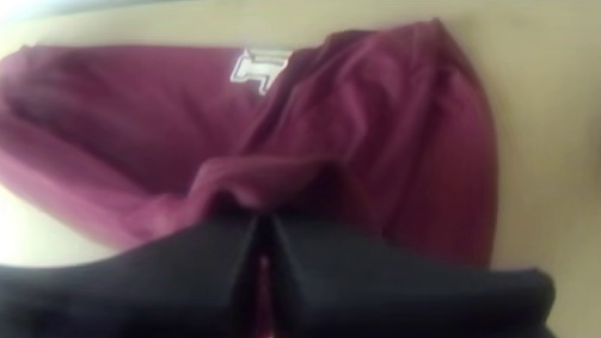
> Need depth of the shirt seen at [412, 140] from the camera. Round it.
About 30 cm
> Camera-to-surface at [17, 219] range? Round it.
About 40 cm
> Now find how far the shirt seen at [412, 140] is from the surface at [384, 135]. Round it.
About 2 cm
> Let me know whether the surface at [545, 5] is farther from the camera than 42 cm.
No
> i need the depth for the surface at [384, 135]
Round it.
About 30 cm
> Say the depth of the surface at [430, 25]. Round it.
About 32 cm
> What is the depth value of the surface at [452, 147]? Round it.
About 29 cm
